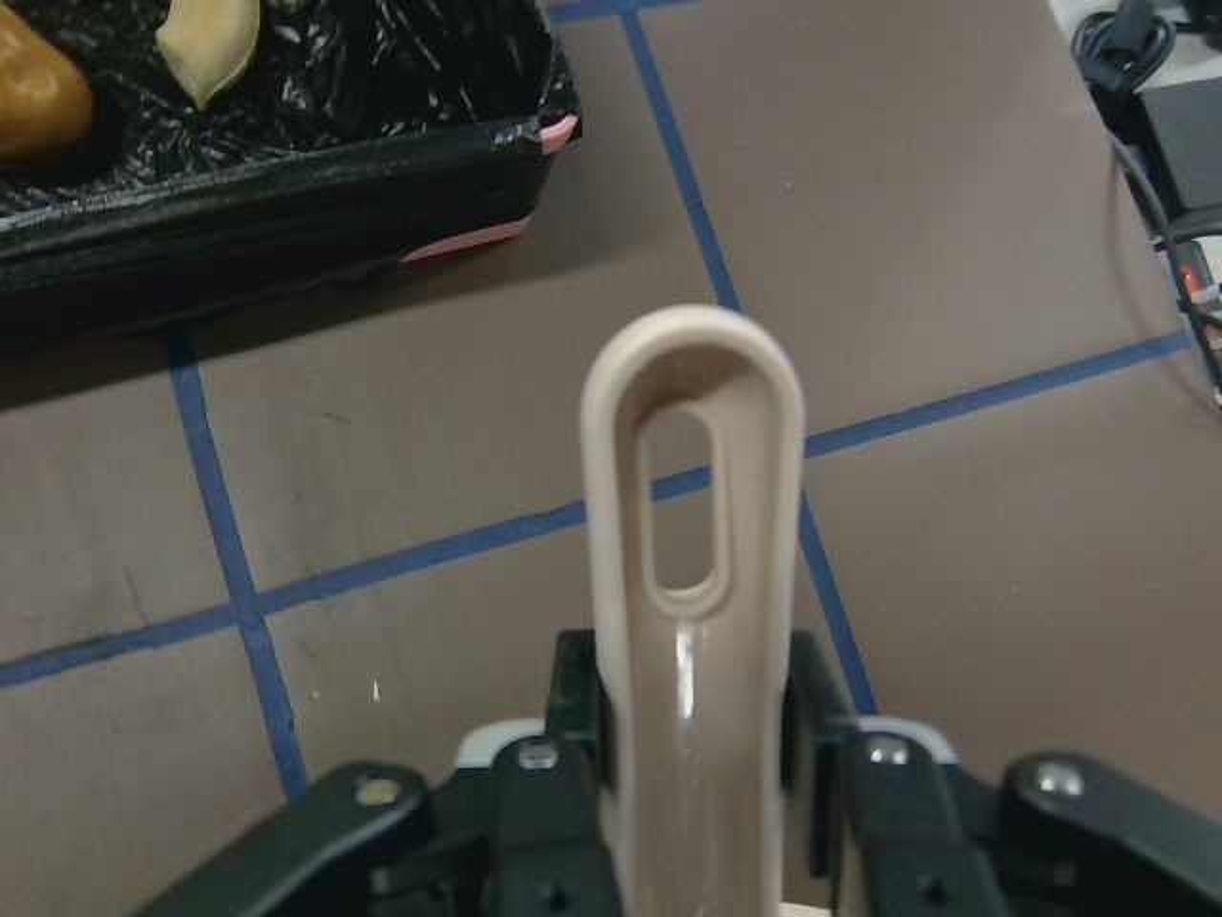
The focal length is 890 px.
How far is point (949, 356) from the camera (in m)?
0.44
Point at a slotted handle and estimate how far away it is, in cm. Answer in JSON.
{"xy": [694, 660], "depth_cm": 14.8}
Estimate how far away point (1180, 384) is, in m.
0.46
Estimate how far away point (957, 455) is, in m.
0.43
